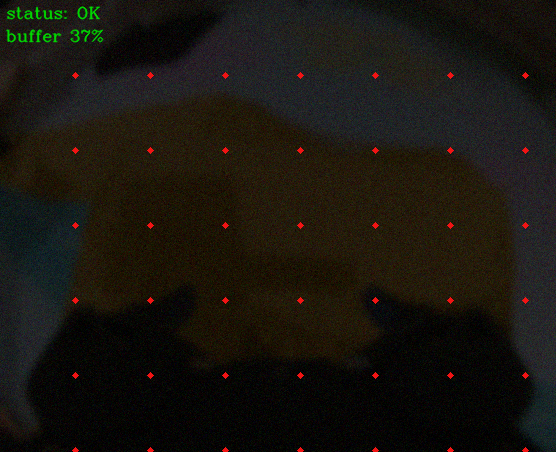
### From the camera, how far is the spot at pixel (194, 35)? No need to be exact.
35 centimetres

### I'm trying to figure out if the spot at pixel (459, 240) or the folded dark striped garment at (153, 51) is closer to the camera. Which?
the spot at pixel (459, 240)

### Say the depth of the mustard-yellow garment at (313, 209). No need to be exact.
21 centimetres

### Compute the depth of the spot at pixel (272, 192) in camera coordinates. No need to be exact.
22 centimetres

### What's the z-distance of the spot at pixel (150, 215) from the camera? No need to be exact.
20 centimetres

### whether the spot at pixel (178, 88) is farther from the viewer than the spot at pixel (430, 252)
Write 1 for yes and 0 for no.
1

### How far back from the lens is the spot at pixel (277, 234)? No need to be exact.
20 centimetres

